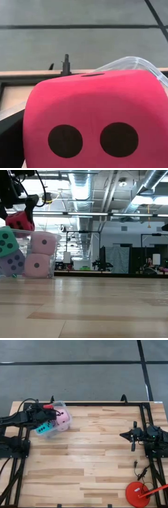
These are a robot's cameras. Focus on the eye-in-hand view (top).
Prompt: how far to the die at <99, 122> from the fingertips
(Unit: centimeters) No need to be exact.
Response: Right now, the die at <99, 122> is 4 cm from the gripper tips.

